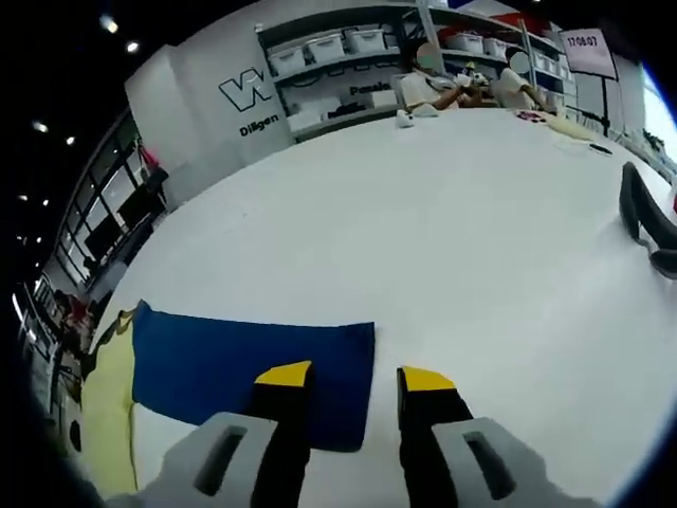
Question: Tell me the distance from the viewpoint to the surface at <344, 361>.
Answer: 14.3 cm.

Question: How far does the surface at <424, 232> lie from the point of view of this shot?
Answer: 21.8 cm.

Question: In terms of distance from the camera, by what margin does the blue sleeve at <254, 370> exceed the surface at <443, 366>?
Answer: 3.0 cm.

Question: the depth at the surface at <491, 206>?
Answer: 21.9 cm.

Question: Guess how far the surface at <305, 95> is from the lens.
Answer: 185.3 cm.

Question: Distance of the surface at <450, 279> from the lens?
Answer: 16.9 cm.

Question: Would you say the surface at <252, 233> sits under 60 cm away from the camera? Return a boolean.
Answer: True

